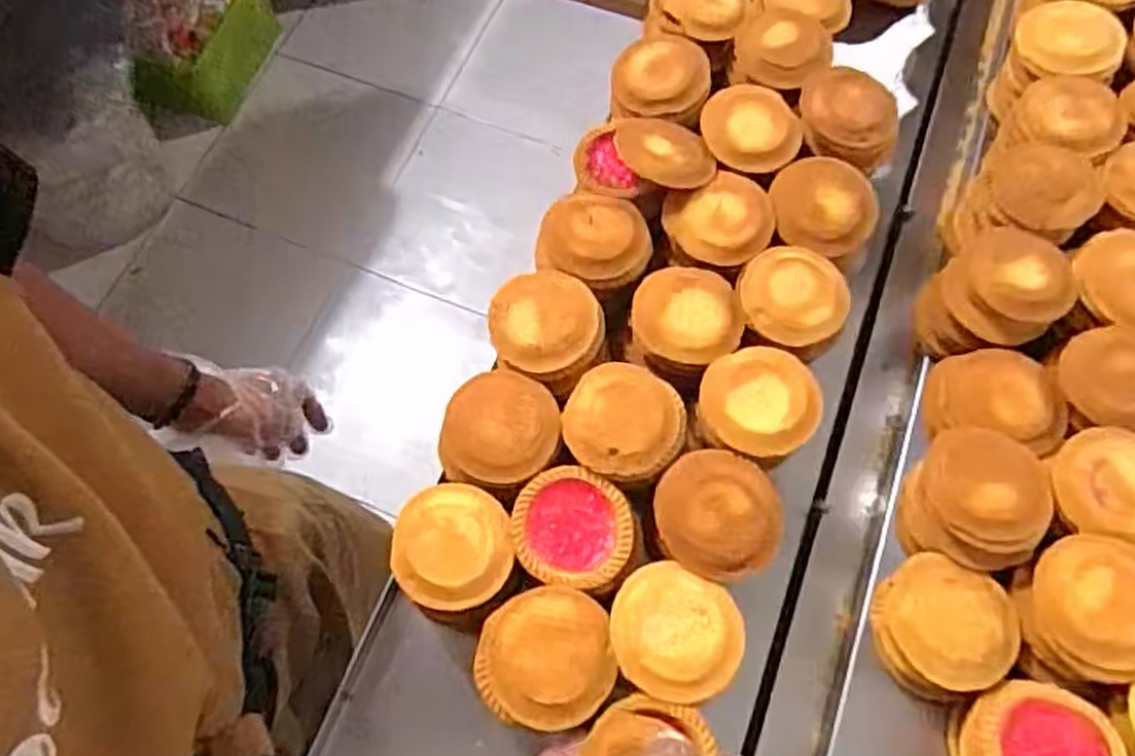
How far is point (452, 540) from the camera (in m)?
0.461
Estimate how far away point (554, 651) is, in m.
0.440
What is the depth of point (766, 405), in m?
0.490
